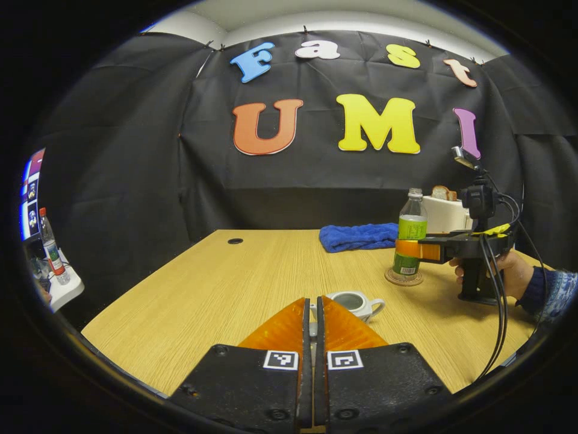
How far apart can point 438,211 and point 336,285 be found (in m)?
0.45

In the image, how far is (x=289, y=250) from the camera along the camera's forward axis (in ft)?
1.79

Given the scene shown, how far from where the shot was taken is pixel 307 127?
687 mm

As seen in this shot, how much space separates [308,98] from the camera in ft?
2.21

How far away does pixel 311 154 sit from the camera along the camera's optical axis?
0.70m

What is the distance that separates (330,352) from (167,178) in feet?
2.89

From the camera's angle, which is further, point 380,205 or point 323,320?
point 380,205

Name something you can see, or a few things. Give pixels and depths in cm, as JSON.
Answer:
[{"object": "worktop", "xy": [215, 289], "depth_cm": 34.1}]

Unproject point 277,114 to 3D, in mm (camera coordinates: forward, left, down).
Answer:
(706, 59, -490)

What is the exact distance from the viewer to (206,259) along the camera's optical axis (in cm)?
48.3

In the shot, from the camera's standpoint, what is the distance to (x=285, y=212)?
0.75 meters

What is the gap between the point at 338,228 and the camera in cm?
60.9

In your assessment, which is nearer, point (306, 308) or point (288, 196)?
point (306, 308)

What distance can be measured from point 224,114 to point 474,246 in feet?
3.19

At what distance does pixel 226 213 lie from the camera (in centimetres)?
80.7

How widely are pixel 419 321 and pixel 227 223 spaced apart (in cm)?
78.6

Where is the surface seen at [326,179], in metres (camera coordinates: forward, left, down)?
(0.695, -0.138, -0.160)

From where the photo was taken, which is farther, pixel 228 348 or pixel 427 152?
pixel 427 152
